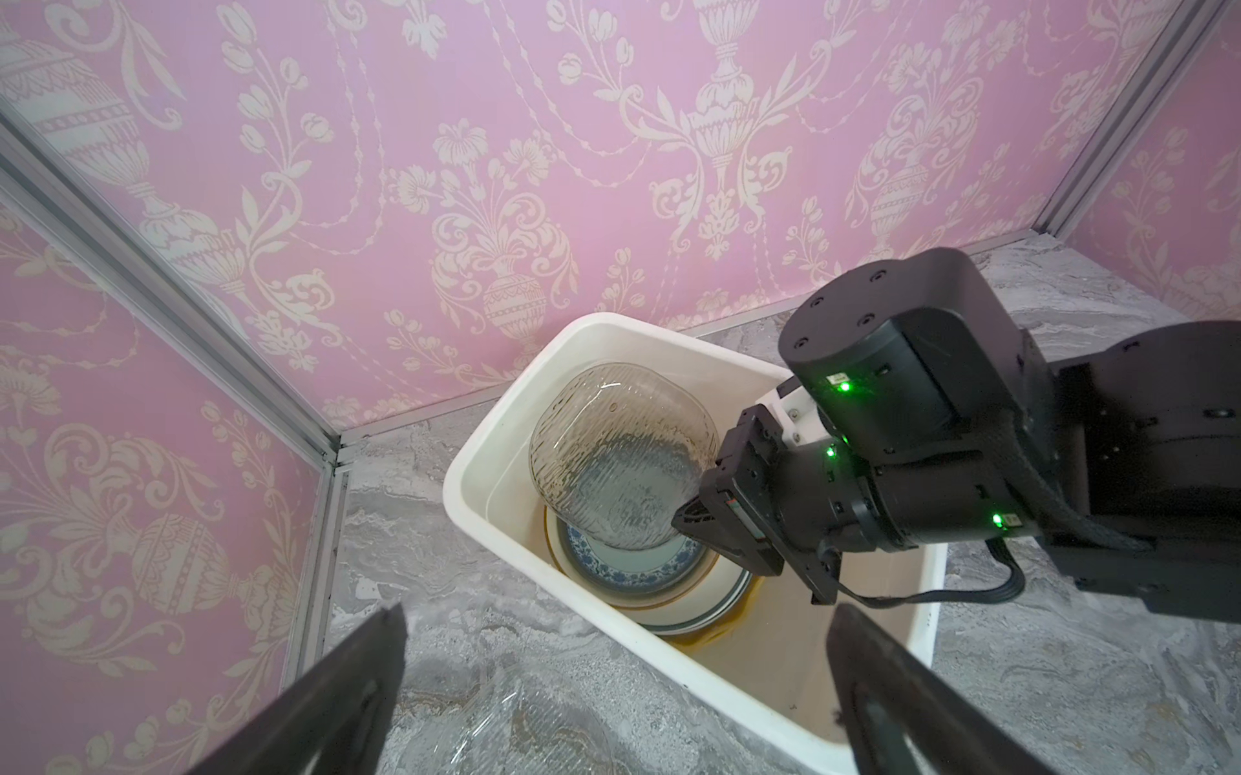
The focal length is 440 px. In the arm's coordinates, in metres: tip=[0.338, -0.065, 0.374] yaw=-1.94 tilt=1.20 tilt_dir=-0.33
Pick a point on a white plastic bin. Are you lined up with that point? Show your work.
White plastic bin: at (756, 673)
Going straight down, the gripper lands at: (657, 756)
Error right in the picture ≈ 0.093 m
Error up in the picture ≈ 0.052 m
Picture right, in the arm's axes = (cos(yaw), sin(yaw)) = (cos(-1.94), sin(-1.94)) = (-0.361, -0.933)
Picture up, in the arm's axes = (-sin(yaw), cos(yaw)) = (0.933, -0.361)
Move = error right · picture right + error up · picture up = 0.093 · (-0.361, -0.933) + 0.052 · (0.933, -0.361) = (0.015, -0.106) m
New position = tip + move = (0.338, -0.065) + (0.015, -0.106) = (0.353, -0.171) m
Distance to move = √(0.015² + (-0.106)²) = 0.107 m
Lined up (within 0.02 m)? 0.107 ≥ 0.02, so no
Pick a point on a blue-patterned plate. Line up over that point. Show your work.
Blue-patterned plate: at (644, 571)
Going straight down, the gripper lands at: (657, 756)
Error right in the picture ≈ -0.001 m
Error up in the picture ≈ 0.118 m
Picture right, in the arm's axes = (cos(yaw), sin(yaw)) = (cos(-1.94), sin(-1.94)) = (-0.361, -0.933)
Picture up, in the arm's axes = (-sin(yaw), cos(yaw)) = (0.933, -0.361)
Move = error right · picture right + error up · picture up = -0.001 · (-0.361, -0.933) + 0.118 · (0.933, -0.361) = (0.110, -0.042) m
New position = tip + move = (0.338, -0.065) + (0.110, -0.042) = (0.448, -0.107) m
Distance to move = √(0.110² + (-0.042)²) = 0.118 m
Lined up before moving (within 0.02 m)? 0.118 ≥ 0.02, so no
